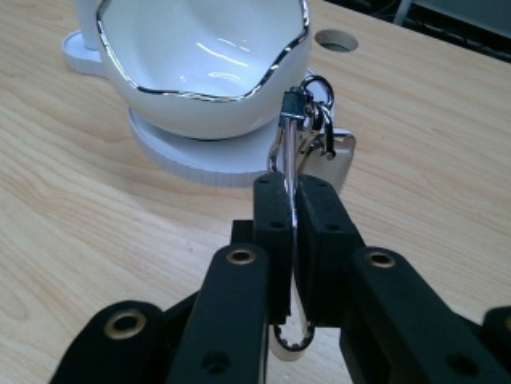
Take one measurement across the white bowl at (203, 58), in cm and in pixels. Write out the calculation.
Physical size ≈ 11.9 cm
Opposite edges: (105, 69), (304, 69)
Size in pixels = 304 - 105 = 199 px
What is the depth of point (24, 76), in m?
0.305
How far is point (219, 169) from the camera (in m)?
0.238
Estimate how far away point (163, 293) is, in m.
0.197
